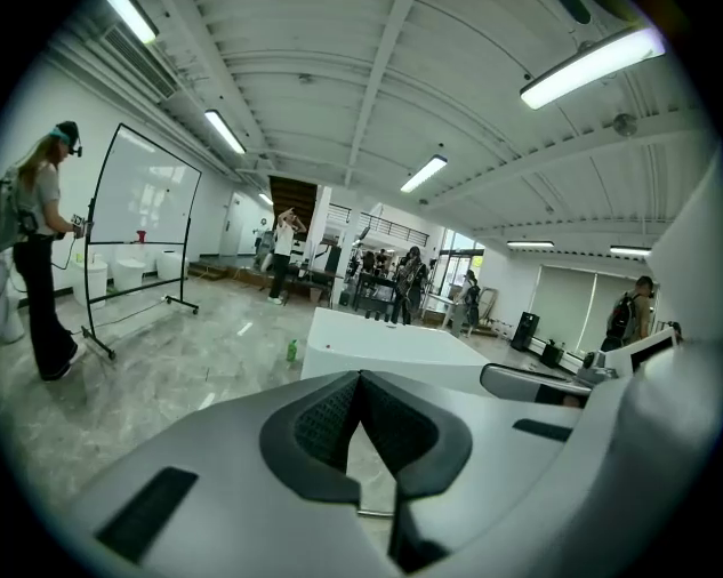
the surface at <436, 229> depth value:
5.22 meters
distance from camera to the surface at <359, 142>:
2.11 meters
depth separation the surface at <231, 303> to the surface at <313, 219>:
1.65 meters
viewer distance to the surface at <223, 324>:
1.71 meters
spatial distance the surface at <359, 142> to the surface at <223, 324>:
3.08 meters
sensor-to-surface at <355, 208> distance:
3.86 meters
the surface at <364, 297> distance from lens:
3.96 meters
